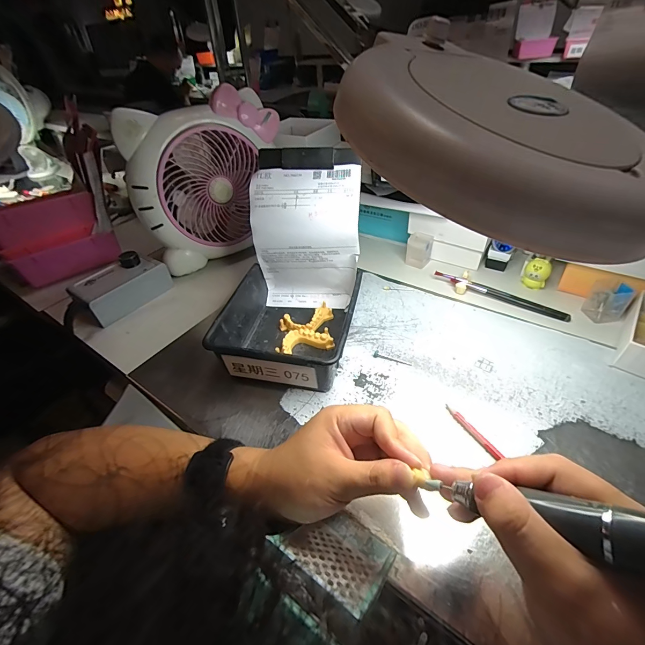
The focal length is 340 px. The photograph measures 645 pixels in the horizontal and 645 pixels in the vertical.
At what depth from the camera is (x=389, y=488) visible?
225 mm

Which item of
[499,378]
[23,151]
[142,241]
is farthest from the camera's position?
[23,151]

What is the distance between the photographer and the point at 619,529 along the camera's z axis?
150mm

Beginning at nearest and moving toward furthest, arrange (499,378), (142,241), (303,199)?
(499,378), (303,199), (142,241)

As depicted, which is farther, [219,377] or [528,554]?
[219,377]

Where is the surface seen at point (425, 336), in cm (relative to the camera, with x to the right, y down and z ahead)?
(14.1, 1.9, 46.2)

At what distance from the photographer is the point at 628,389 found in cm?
37.4

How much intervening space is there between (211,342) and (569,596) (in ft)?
1.152

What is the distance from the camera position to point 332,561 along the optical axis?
248 mm

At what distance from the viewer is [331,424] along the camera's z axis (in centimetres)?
26.0

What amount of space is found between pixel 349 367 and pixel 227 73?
0.557m

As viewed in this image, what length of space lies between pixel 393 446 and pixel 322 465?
52mm

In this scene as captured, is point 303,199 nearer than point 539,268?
Yes

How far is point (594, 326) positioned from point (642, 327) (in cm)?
4.7

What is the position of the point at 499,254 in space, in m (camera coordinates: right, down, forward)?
(0.289, -0.111, 0.552)

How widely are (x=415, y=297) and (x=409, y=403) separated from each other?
20.2 centimetres

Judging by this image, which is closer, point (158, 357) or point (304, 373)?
point (304, 373)

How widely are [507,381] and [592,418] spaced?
0.084 metres

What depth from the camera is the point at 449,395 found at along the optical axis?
38.6 centimetres

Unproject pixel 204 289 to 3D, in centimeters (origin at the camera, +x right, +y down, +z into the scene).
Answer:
(-21.8, -6.1, 62.5)

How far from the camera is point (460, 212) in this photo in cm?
16.3

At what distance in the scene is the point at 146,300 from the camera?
561mm

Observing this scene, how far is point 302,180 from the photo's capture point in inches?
17.64
